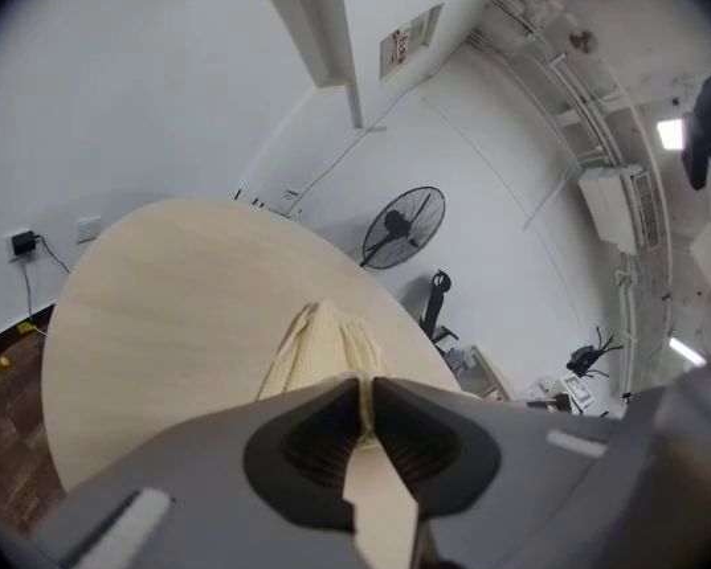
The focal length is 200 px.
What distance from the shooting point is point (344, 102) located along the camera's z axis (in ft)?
3.347

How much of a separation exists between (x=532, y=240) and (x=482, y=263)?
0.680m

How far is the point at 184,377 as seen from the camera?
0.461 ft

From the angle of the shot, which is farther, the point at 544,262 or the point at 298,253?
the point at 544,262

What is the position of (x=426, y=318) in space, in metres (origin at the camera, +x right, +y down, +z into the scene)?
(0.639, 0.304, 1.708)

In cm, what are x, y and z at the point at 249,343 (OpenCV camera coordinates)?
(-13.0, 7.2, 22.4)

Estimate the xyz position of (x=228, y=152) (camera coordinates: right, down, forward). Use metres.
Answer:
(-0.602, -0.618, 0.744)

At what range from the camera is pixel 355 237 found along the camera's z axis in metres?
1.826

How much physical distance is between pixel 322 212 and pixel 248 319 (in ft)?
5.507

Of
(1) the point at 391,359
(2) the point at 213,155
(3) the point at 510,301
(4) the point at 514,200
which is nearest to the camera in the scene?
(1) the point at 391,359

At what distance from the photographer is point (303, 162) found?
1.282 metres

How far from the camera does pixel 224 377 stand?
6.72 inches

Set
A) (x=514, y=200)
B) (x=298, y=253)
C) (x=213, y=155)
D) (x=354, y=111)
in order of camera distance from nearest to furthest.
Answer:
(x=298, y=253)
(x=213, y=155)
(x=354, y=111)
(x=514, y=200)

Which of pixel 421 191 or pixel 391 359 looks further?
pixel 421 191

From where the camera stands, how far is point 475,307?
1968 mm

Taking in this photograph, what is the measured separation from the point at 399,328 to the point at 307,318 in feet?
1.366

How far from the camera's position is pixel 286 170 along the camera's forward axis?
3.963ft

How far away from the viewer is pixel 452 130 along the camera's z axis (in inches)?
56.27

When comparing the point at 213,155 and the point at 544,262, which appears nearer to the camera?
the point at 213,155

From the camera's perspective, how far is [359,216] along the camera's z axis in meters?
1.756

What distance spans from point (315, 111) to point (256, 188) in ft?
1.950

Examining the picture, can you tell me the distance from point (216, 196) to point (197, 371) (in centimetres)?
111.6

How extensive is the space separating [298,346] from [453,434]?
244 mm
